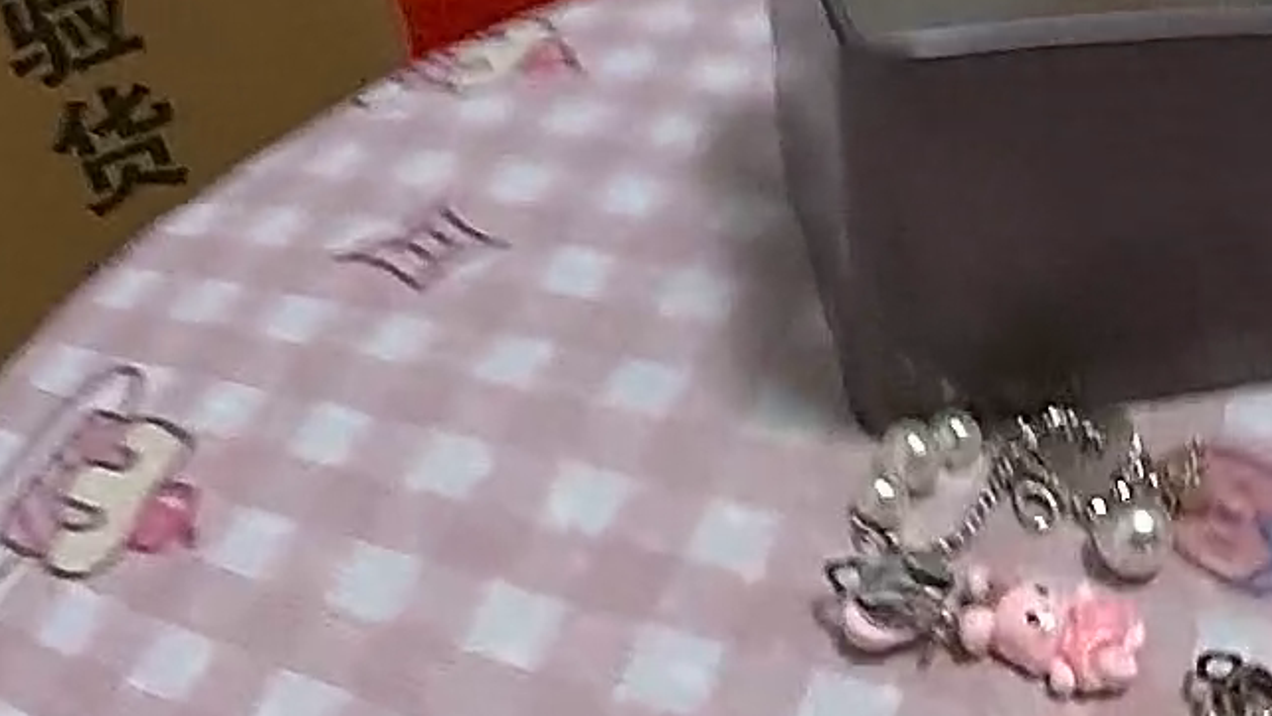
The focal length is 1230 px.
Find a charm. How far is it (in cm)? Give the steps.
Pixel: (1071, 637)
Edges: (953, 631), (1143, 647)
Span in pixels = sqrt((1143 - 953)^2 + (647 - 631)^2) = 191 px
Real span: about 2.5 cm
Distance = focal length * real span / span in pixels = 1230 * 2.5 / 191 = 16.1 cm
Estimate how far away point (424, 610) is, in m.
0.171
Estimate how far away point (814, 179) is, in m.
0.189
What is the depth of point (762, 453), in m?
0.185
